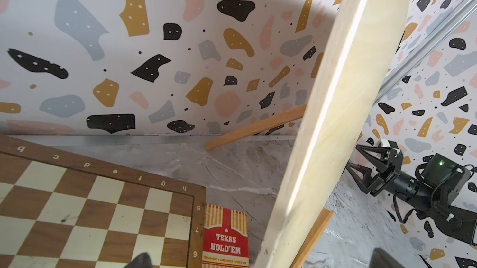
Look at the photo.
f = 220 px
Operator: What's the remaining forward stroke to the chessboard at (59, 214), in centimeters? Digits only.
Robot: 7.7
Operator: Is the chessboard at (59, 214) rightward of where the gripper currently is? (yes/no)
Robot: No
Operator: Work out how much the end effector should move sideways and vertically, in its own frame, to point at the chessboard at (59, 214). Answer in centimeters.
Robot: 17.6 left, then 5.1 down
